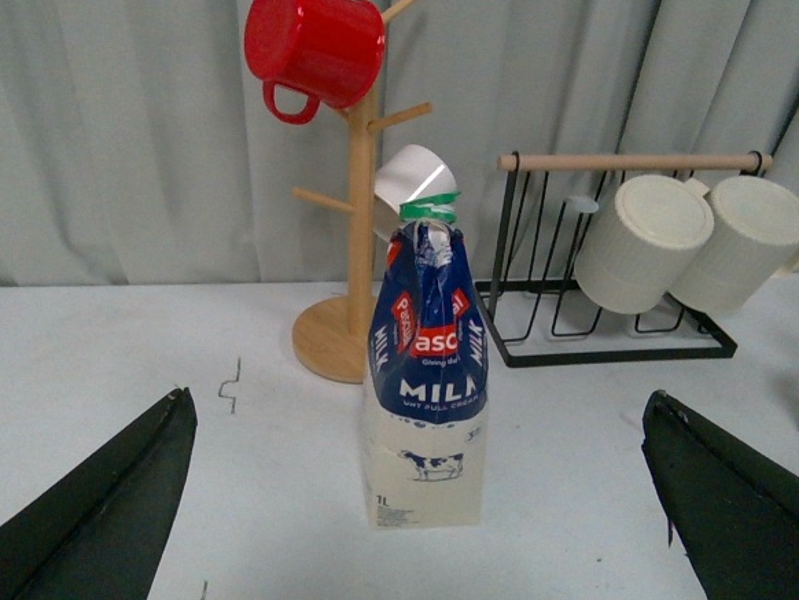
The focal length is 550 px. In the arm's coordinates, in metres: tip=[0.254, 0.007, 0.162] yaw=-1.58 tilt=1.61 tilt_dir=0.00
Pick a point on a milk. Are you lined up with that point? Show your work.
Milk: at (424, 394)
Going straight down, the gripper lands: below the image
Error right in the image ~ 0.028 m
Error up in the image ~ 0.138 m
Image right, in the arm's axes = (cos(yaw), sin(yaw)) = (cos(-1.58), sin(-1.58)) = (-0.009, -1.000)
Image up, in the arm's axes = (-sin(yaw), cos(yaw)) = (1.000, -0.009)
Move = error right * image right + error up * image up = 0.028 * (-0.009, -1.000) + 0.138 * (1.000, -0.009) = (0.138, -0.029) m
New position = tip + move = (0.254, 0.007) + (0.138, -0.029) = (0.392, -0.022) m
Length of the move = sqrt(0.138**2 + (-0.029)**2) = 0.141 m
Lined up (within 0.02 m)? 0.141 >= 0.02, so no
